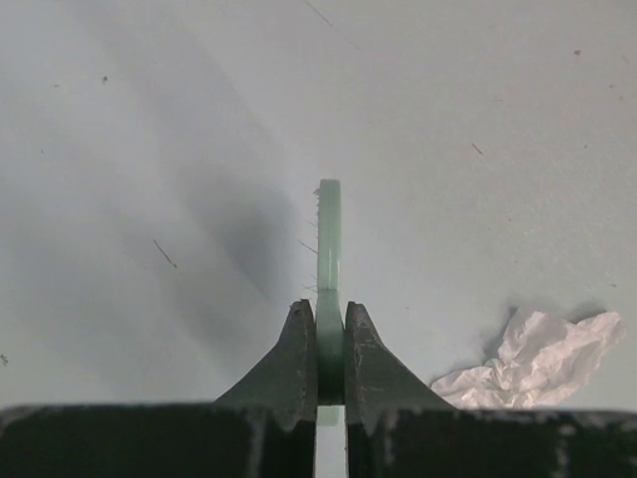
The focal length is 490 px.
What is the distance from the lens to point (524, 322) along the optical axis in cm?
35.3

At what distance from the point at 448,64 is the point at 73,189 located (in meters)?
0.286

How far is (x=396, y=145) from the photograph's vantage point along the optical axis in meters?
0.355

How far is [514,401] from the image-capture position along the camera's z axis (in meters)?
0.351

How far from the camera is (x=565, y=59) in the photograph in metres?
0.353

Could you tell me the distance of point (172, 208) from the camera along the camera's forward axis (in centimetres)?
35.7

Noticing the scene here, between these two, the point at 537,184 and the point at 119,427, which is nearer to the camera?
the point at 119,427

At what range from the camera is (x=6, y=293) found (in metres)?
0.358

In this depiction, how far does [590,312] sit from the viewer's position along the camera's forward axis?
0.353 metres

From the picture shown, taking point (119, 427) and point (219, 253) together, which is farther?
point (219, 253)

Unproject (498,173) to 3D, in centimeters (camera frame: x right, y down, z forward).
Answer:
(13.3, -4.8, 35.4)

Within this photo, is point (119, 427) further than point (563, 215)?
No

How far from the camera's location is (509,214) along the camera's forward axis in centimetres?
35.3

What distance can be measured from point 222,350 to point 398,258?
0.144 meters

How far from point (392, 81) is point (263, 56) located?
95 mm

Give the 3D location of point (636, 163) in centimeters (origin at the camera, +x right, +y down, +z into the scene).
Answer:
(23.7, -5.6, 35.2)

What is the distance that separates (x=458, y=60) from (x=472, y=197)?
0.329 ft

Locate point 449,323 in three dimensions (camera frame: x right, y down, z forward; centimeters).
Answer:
(9.7, 6.2, 35.4)

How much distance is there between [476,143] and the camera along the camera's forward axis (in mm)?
354

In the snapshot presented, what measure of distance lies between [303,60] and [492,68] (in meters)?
0.139

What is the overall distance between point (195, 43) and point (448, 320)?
0.893 ft
